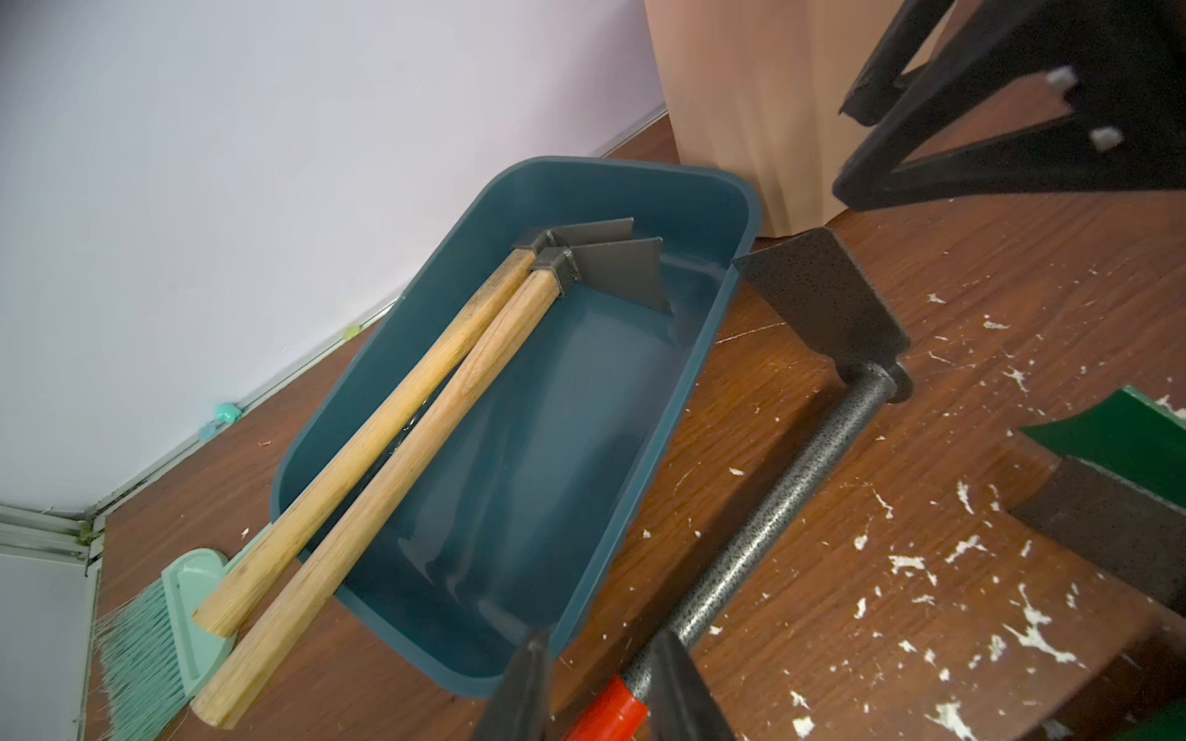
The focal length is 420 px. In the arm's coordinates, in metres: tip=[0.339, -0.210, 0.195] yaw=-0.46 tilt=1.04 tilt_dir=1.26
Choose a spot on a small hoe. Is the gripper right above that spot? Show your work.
Small hoe: at (771, 514)
Where the gripper would land: (669, 663)
Error right in the picture ≈ 0.066 m
Error up in the picture ≈ 0.066 m
Picture right, in the arm's axes = (cos(yaw), sin(yaw)) = (cos(-0.46), sin(-0.46)) = (0.896, -0.444)
Picture up, in the arm's axes = (-sin(yaw), cos(yaw)) = (0.444, 0.896)
Move = error right × picture right + error up × picture up = 0.066 × (0.896, -0.444) + 0.066 × (0.444, 0.896) = (0.088, 0.030) m
Target = tip + move = (0.339, -0.210) + (0.088, 0.030) = (0.427, -0.180) m
Length of the move = √(0.088² + 0.030²) = 0.093 m
Lined up (within 0.02 m)? 0.093 ≥ 0.02, so no
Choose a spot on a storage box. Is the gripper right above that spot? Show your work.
Storage box: at (545, 481)
Where the gripper would land: (669, 663)
Error right in the picture ≈ -0.080 m
Error up in the picture ≈ 0.110 m
Picture right, in the arm's axes = (cos(yaw), sin(yaw)) = (cos(-0.46), sin(-0.46)) = (0.896, -0.444)
Picture up, in the arm's axes = (-sin(yaw), cos(yaw)) = (0.444, 0.896)
Move = error right × picture right + error up × picture up = -0.080 × (0.896, -0.444) + 0.110 × (0.444, 0.896) = (-0.023, 0.134) m
Target = tip + move = (0.339, -0.210) + (-0.023, 0.134) = (0.316, -0.076) m
Length of the move = √((-0.023)² + 0.134²) = 0.136 m
Lined up (within 0.02 m)? 0.136 ≥ 0.02, so no
